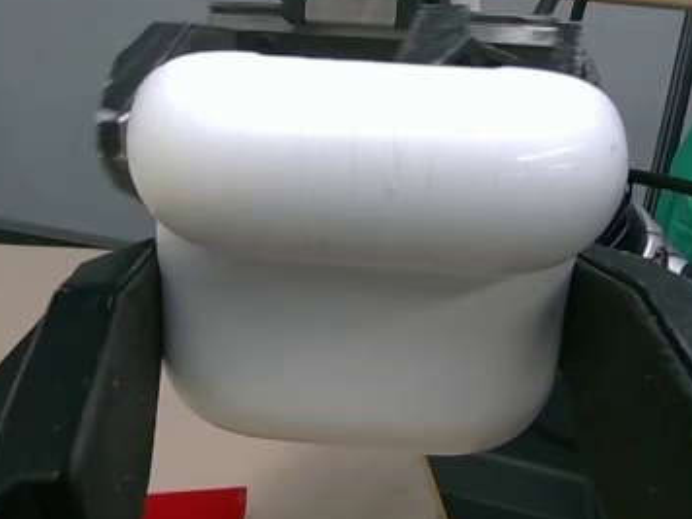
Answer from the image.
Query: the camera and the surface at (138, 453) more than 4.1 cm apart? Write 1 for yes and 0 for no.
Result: 1
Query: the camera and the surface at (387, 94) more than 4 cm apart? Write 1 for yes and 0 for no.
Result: 1
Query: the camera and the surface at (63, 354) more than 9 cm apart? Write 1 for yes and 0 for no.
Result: 0
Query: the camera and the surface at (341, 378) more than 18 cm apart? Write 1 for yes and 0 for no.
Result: 0
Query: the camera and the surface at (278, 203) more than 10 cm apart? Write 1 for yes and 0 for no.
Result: 0
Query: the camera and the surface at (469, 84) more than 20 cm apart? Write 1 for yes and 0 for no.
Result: 0
